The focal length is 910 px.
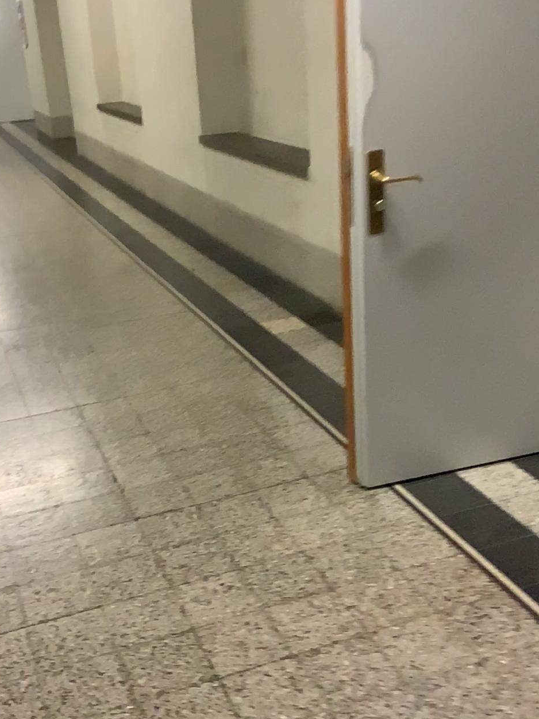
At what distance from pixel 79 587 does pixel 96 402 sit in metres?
1.30

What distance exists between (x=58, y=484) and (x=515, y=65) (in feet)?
6.36

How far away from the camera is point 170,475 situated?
3.10 metres

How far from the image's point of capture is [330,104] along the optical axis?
447 cm

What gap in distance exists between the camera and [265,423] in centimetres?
343

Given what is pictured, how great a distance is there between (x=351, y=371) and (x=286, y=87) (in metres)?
2.57

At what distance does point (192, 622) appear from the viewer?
236cm

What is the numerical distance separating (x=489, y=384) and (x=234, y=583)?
3.48ft

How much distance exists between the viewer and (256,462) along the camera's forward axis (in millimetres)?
3146

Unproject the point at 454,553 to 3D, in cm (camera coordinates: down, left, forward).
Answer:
(54, -52, 259)

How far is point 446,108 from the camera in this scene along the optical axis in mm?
2602

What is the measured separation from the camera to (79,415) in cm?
360

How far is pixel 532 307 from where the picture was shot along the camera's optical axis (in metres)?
2.91

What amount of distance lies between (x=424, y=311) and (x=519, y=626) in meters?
0.97

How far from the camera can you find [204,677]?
2.16 metres

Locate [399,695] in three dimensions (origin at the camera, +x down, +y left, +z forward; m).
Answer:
(0.76, -0.29, 2.08)

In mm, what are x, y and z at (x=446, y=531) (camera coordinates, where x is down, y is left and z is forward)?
(500, -512, 2685)
